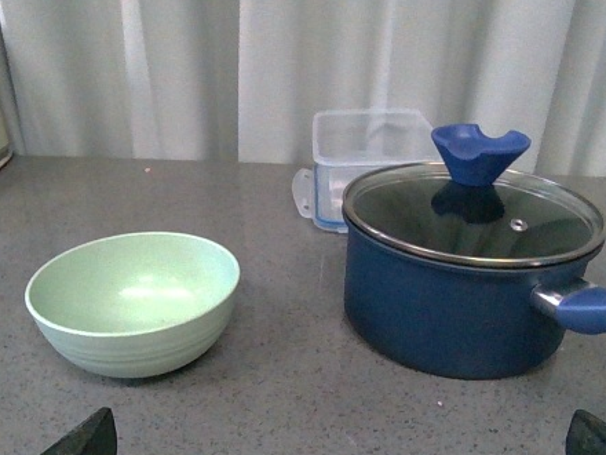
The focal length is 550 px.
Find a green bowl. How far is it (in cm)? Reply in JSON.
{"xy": [130, 306], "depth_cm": 40.6}
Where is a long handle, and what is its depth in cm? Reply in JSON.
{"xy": [586, 308], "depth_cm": 28.3}
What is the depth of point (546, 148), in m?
0.715
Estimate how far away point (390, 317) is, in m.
0.351
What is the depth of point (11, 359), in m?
0.369
